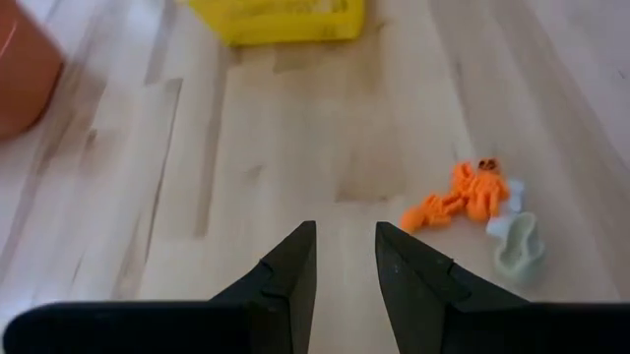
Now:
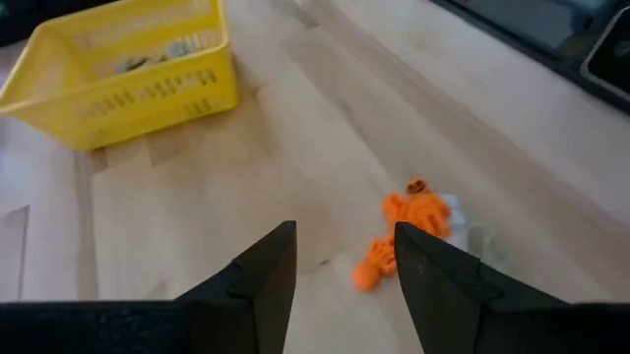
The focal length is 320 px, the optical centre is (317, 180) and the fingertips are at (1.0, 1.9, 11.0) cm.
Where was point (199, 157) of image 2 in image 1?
[314, 77]
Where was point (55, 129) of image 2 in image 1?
[211, 20]
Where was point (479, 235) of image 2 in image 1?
[521, 227]
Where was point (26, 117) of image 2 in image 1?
[195, 5]
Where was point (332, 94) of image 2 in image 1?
[451, 49]
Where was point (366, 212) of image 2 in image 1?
[436, 170]
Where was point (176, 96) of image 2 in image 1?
[309, 17]
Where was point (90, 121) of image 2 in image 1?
[236, 21]
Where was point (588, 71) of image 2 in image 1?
out of view
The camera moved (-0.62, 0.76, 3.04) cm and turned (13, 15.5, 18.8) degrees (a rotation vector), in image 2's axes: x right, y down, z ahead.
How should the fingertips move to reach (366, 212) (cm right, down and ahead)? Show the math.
In image 1: (436, 170)
Lens distortion: small
With the camera's turn undone = (436, 170) rotated by (-13, -15.5, -18.8) degrees = (349, 218)
Disparity in x = 349 − 366 = -17 px
Pixels from centre = 349 − 317 = 32 px
Depth = (focal length × move right − pixels from centre × move ahead) / disparity = (320 × (-0.62) − 32 × 3.04) / (-17) = (-198.4 − 97.28) / (-17) = -295.68 / (-17) = 17.4 cm
Right of the camera = (x − centre x) × depth / focal length = (366 − 317) × 17.4 / 320 = 2.7 cm
Down from the camera = (y − centre y) × depth / focal length = (212 − 180) × 17.4 / 320 = 1.7 cm
Offset = (right, down, depth) − fingertips = (2.7, 1.7, 17.4) − (1.0, 1.9, 11.0) = (1.7, -0.2, 6.4) cm
Is that point where the fingertips would close? no
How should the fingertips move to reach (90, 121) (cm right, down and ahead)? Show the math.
In image 1: (236, 21)
Lens distortion: small, but the shift is too small to rely on once the turn is undone
Estimated depth ≈ 21.7 cm
Right of the camera ≈ -15.7 cm
Down from the camera ≈ -4.0 cm
Offset = (right, down, depth) − fingertips = (-15.7, -4.0, 21.7) − (1.0, 1.9, 11.0) = (-16.7, -5.9, 10.7) cm
Is that point where the fingertips would close? no
